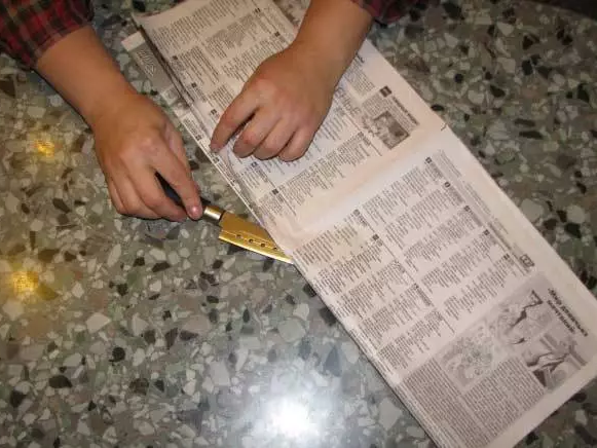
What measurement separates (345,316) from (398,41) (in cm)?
35

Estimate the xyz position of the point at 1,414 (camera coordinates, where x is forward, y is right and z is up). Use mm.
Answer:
(538, -309, -198)

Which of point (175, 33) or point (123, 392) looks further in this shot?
point (175, 33)

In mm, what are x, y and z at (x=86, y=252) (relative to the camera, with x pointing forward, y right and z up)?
(582, -238, -32)

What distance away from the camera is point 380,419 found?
55 cm

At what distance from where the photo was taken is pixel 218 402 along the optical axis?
21.6 inches

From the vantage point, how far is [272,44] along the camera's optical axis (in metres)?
0.65

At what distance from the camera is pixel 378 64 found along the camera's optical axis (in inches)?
25.3

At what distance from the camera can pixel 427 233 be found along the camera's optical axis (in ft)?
1.94

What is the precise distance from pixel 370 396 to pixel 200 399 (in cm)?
18

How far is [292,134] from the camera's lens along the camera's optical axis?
22.8 inches

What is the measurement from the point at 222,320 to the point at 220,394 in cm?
8

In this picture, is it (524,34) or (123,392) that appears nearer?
(123,392)

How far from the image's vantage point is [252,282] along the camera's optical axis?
58 centimetres

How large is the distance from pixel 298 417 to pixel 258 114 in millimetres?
330

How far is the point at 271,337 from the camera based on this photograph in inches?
22.2

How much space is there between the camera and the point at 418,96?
629 millimetres

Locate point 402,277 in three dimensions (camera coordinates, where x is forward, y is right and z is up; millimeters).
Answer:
(580, 117, -61)

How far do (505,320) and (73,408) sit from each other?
0.47m

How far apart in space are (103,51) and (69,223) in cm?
20
